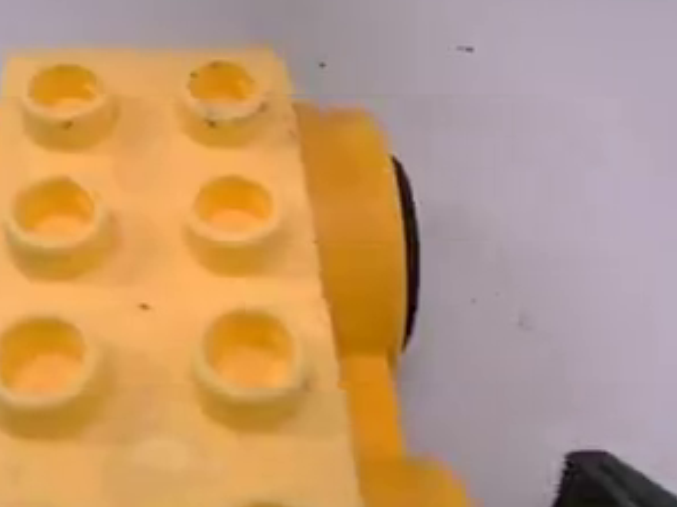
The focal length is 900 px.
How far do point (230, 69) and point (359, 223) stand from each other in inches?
0.86

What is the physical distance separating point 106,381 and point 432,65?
0.112 metres

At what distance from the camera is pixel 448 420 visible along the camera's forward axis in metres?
0.122

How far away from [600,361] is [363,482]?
0.063 m

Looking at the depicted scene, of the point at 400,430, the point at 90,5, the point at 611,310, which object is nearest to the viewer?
the point at 400,430

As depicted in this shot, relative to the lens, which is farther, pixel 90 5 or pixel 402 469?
pixel 90 5

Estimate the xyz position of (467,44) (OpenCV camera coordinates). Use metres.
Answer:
(0.024, -0.039, 0.172)

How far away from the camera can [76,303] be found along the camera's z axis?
7.6 centimetres

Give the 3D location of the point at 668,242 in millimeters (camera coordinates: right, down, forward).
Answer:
(50, -2, 146)

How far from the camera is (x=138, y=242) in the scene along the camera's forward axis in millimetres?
82

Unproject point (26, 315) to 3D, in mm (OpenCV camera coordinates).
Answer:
(-25, 5, 71)

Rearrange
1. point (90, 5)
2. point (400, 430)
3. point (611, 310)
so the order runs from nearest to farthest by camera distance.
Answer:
point (400, 430) < point (611, 310) < point (90, 5)

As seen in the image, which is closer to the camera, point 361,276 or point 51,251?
point 51,251

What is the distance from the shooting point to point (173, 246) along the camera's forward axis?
0.082 meters

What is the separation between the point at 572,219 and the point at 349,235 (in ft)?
0.199

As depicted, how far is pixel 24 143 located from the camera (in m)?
0.088

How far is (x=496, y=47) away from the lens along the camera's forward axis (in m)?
0.172

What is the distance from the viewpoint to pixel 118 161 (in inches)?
3.47

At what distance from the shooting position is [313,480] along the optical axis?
0.067 meters

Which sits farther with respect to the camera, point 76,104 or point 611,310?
point 611,310

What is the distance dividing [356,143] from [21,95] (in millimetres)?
37

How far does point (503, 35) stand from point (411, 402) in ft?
0.272

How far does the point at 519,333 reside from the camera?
0.132 metres
